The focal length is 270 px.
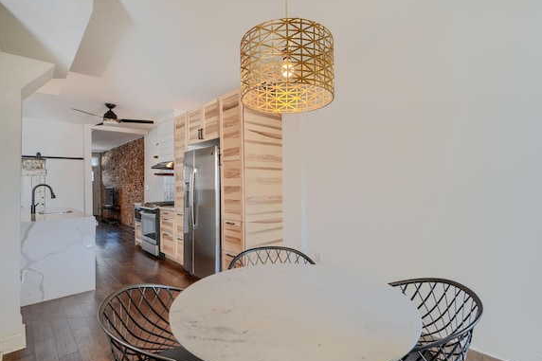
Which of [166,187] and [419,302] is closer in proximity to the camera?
[419,302]

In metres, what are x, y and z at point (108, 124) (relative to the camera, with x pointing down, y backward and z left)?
(-0.96, -4.66, 2.78)

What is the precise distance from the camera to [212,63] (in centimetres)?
289

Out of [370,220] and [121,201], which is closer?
[370,220]

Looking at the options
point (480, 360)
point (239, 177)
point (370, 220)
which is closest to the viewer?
point (480, 360)

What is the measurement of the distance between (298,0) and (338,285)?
1.88 meters

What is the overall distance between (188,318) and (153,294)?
240 cm

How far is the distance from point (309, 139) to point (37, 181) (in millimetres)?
5103

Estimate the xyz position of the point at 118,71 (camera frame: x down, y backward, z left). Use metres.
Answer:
(-1.23, -3.08, 1.72)

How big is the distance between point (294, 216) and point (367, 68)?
1.77 meters

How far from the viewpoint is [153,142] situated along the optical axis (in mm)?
6257

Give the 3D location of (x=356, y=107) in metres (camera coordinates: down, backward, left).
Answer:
(-0.71, -2.65, -0.84)

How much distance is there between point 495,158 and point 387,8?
134 cm

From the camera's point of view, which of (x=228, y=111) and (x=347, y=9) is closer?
(x=347, y=9)

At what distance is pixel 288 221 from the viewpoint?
336 centimetres

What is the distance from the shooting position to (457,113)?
2070 mm

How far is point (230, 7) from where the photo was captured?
1.98 meters

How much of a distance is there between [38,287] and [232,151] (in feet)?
8.09

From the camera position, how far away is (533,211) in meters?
1.78

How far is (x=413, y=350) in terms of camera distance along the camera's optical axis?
3.03 ft

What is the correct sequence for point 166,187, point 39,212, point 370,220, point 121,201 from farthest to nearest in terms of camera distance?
point 121,201
point 166,187
point 39,212
point 370,220

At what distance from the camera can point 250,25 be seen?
222cm

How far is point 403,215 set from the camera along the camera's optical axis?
2.34 metres
